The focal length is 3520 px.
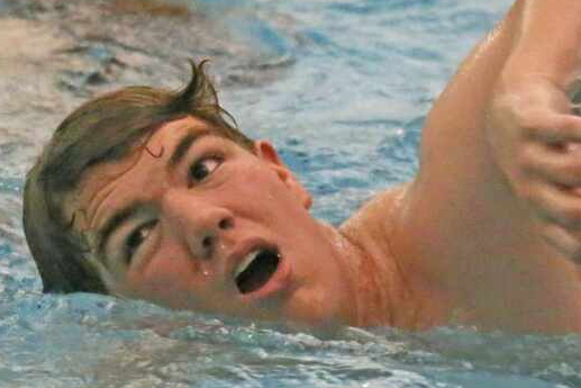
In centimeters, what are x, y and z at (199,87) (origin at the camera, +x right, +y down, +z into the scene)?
(-14, -17, 548)

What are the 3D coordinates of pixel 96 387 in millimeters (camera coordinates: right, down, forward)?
(-264, 262, 4774)

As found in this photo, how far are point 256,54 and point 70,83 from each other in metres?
0.96

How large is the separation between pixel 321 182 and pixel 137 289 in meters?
2.35

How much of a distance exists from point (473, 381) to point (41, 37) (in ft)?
12.3

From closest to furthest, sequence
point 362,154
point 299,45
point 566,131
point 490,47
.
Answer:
point 566,131 → point 490,47 → point 362,154 → point 299,45

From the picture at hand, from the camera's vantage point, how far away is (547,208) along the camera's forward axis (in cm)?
364

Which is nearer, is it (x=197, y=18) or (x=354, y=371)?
(x=354, y=371)

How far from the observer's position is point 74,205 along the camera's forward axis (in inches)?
203

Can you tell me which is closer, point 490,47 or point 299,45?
point 490,47

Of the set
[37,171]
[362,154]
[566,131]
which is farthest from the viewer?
[362,154]

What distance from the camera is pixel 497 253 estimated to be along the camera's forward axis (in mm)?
4748

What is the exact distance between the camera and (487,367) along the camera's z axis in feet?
15.6

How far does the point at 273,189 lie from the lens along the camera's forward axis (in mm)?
5039

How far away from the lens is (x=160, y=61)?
816 cm

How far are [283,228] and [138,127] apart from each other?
0.35 meters

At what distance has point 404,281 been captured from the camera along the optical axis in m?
5.10

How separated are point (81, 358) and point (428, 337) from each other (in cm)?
51

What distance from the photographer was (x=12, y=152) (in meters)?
7.34

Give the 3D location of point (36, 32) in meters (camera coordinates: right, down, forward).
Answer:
(-0.60, -0.38, 8.31)

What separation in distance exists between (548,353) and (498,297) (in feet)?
0.39

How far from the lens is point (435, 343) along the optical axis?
16.3ft
